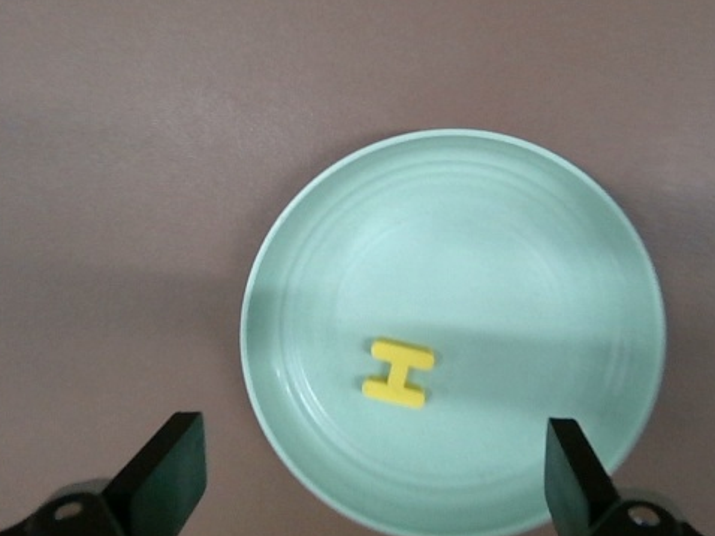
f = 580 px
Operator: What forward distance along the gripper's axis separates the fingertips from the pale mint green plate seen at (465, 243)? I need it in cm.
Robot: About 12.7 centimetres along the axis.
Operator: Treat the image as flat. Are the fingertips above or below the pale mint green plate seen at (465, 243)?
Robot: In the image, the fingertips are below the pale mint green plate seen at (465, 243).
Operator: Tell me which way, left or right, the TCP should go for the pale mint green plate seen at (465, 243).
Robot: My answer: right.
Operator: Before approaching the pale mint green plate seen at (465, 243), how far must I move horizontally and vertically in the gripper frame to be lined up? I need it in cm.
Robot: It's 3.6 centimetres to the right and 4.3 centimetres up.
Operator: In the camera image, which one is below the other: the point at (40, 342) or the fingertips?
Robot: The fingertips appear below the point at (40, 342) in the camera image.
